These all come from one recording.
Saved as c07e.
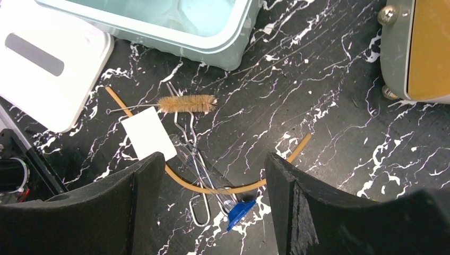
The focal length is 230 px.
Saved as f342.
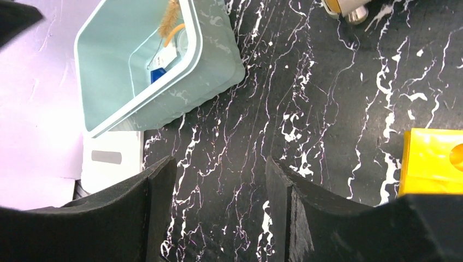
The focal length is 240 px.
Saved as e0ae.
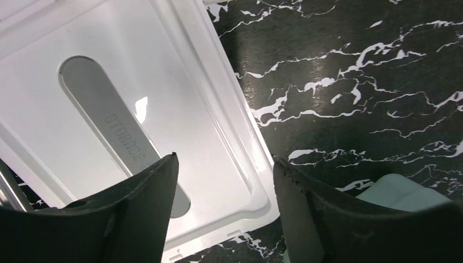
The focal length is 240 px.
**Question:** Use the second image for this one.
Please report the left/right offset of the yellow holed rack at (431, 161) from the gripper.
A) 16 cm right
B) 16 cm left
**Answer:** A

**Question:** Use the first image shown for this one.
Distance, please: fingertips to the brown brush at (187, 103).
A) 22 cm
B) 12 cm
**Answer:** A

